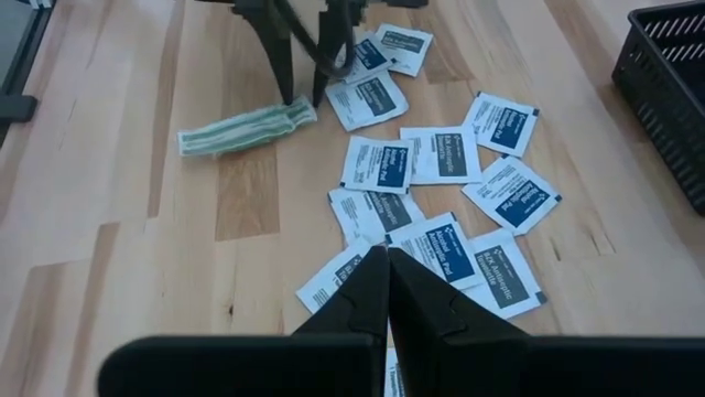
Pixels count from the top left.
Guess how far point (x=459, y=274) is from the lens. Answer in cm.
22.7 cm.
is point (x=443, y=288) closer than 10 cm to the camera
Yep.
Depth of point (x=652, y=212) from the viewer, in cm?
24.1 cm.
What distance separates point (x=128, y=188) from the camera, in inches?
10.7 in.
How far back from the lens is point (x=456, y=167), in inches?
10.4 in.
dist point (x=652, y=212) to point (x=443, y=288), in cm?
24.8 cm.
